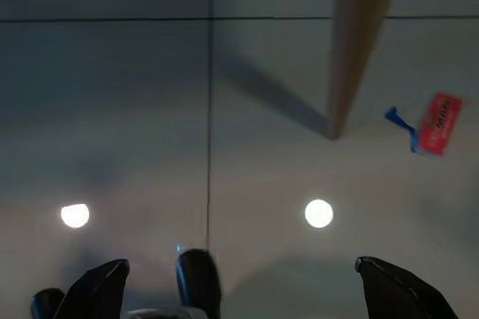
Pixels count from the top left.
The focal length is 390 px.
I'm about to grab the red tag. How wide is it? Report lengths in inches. 2.0
